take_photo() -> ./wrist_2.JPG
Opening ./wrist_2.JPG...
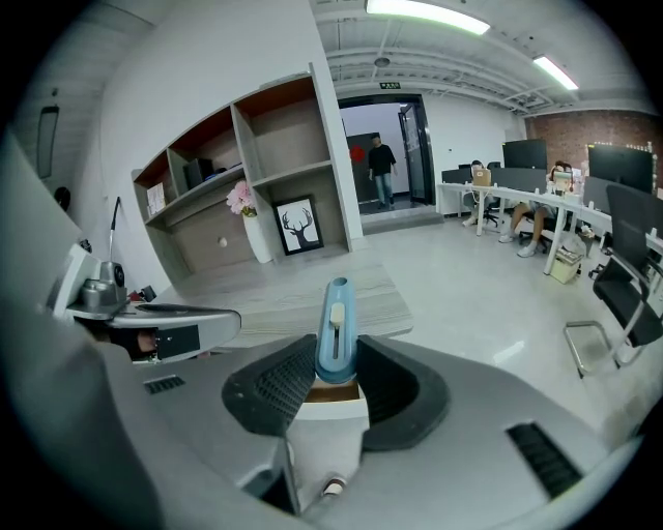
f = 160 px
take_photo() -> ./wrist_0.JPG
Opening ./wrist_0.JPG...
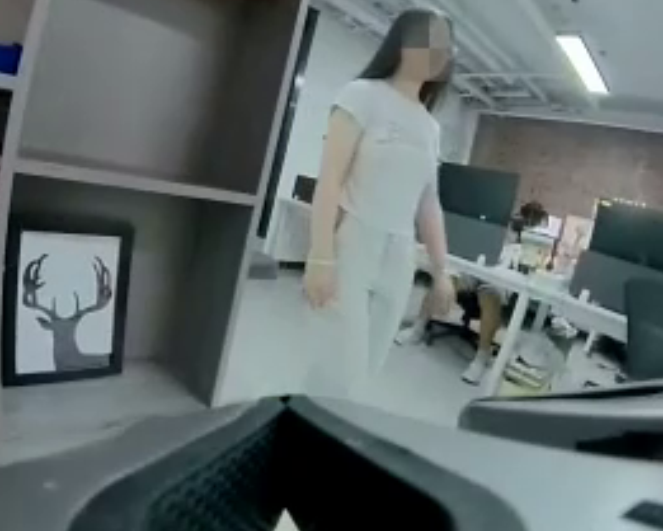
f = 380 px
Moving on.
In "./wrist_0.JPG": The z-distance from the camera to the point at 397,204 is 106.9 cm.
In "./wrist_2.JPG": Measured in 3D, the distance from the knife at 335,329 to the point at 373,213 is 311.5 cm.
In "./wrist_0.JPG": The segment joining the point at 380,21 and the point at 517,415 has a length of 409.2 cm.
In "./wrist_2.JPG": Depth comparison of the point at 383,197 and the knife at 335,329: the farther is the point at 383,197.
